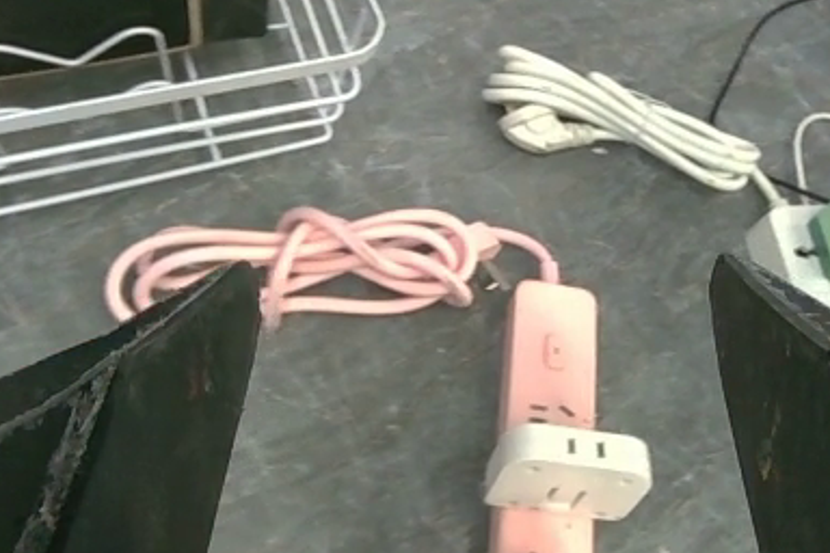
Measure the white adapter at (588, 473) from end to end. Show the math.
Actual size ≈ 6.7 cm
Opposite edges: (490, 461), (651, 481)
Size in pixels = sqrt((651 - 490)^2 + (481 - 461)^2) = 162 px
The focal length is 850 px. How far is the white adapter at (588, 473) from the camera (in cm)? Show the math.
Distance from the camera = focal length * actual size / size in pixels = 850 * 6.7 / 162 = 35.2 cm
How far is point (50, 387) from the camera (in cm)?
9.0
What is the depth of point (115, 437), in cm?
9.3
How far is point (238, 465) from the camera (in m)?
0.390
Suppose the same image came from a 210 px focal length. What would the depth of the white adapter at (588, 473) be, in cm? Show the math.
Distance from the camera = focal length * actual size / size in pixels = 210 * 6.7 / 162 = 8.7 cm
